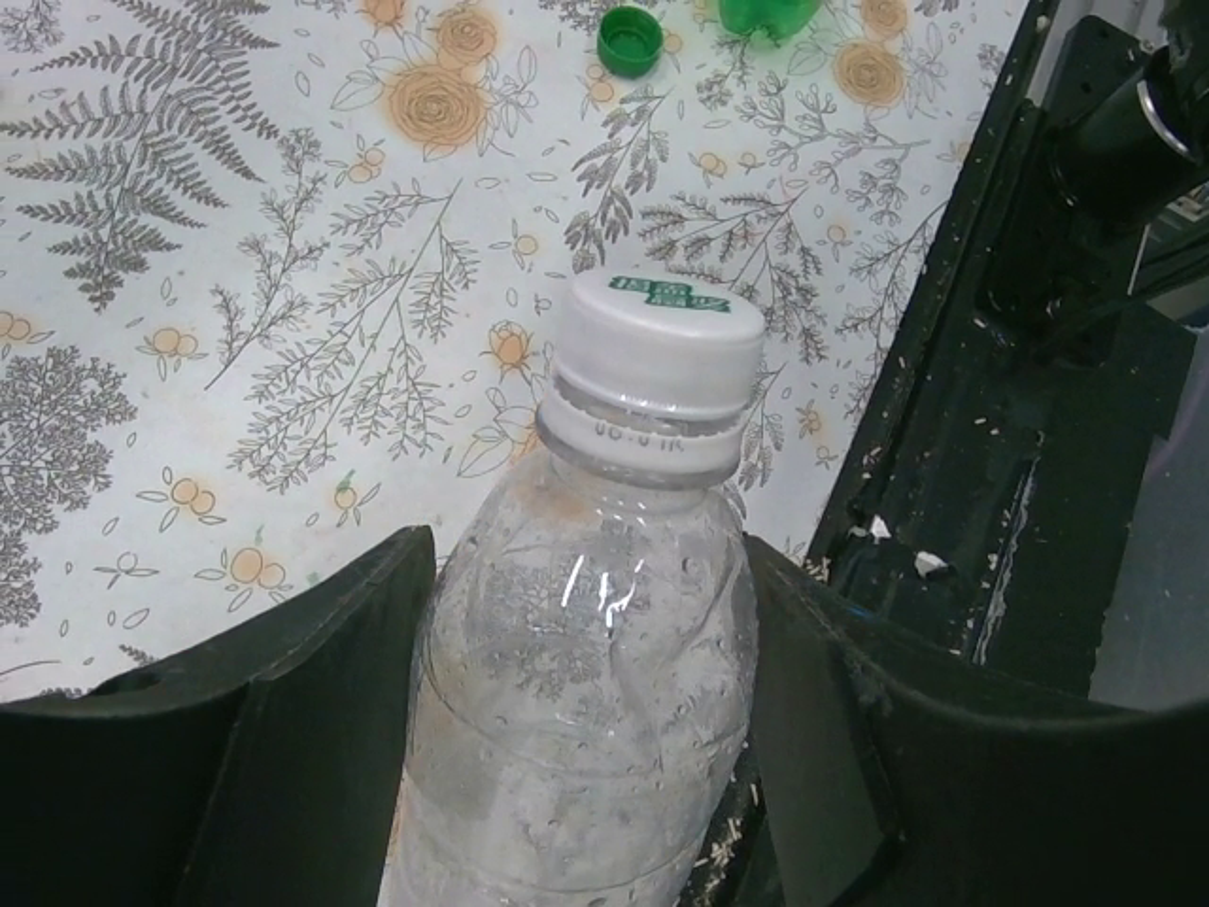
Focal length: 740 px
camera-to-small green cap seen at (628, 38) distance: 0.35 m.
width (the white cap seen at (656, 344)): 0.03 m.
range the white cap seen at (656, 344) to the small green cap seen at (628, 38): 0.32 m.
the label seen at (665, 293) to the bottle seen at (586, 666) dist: 0.05 m.
